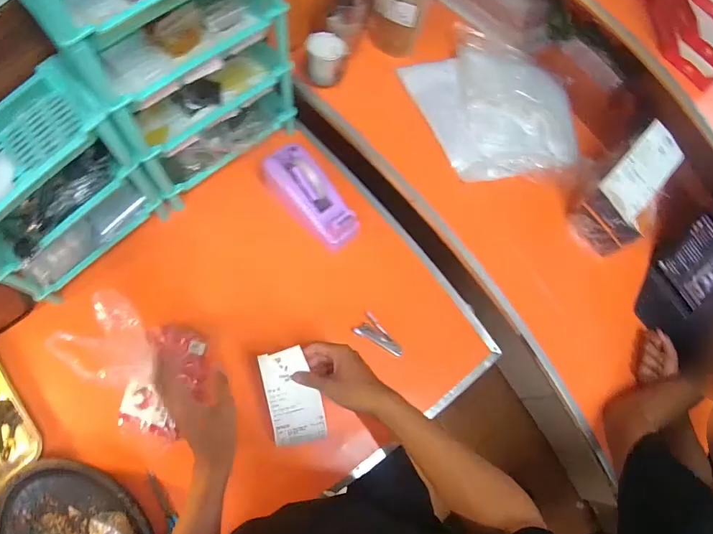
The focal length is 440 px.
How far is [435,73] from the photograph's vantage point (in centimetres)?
83.8

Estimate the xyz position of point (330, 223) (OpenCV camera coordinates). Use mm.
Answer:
(-41, -72, 733)

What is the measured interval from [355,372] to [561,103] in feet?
2.32

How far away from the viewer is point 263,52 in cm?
75.9

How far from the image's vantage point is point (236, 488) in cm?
60.4

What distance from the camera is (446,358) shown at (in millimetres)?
875

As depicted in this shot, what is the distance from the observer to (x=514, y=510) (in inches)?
16.79

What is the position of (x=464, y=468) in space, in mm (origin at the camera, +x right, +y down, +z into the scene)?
(138, 226, 471)

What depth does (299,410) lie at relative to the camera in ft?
2.02

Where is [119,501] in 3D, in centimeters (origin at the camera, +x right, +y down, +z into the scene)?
(-36.9, 38.1, 56.4)

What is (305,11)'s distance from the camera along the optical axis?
2.559 ft

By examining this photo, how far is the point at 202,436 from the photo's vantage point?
487 millimetres

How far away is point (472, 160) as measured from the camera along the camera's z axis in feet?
2.59

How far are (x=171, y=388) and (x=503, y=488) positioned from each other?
421 mm
